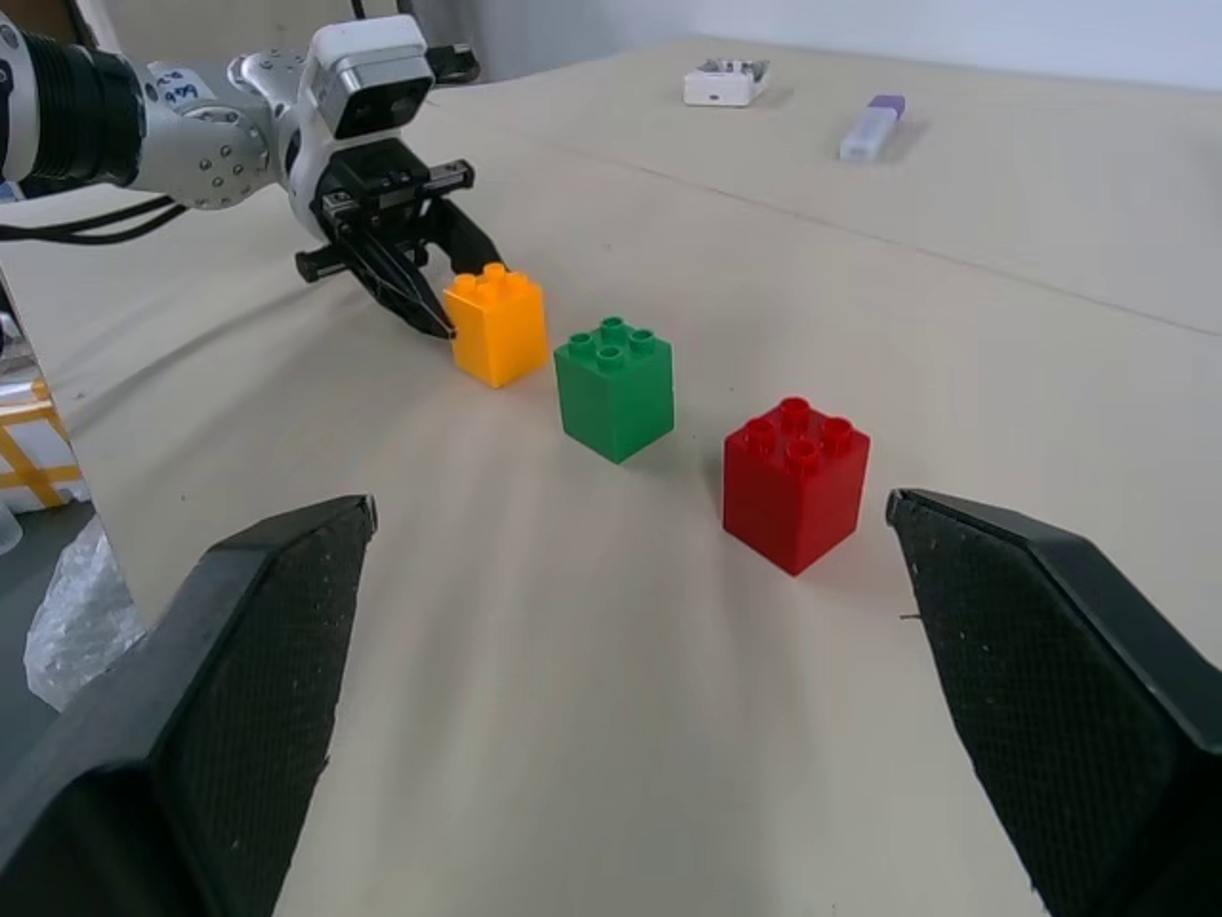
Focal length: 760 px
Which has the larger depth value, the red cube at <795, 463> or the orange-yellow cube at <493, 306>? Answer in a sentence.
The orange-yellow cube is farther.

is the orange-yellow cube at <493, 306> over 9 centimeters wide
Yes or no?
No.

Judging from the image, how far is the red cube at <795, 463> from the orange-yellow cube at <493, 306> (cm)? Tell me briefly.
Just about 15.1 centimeters.

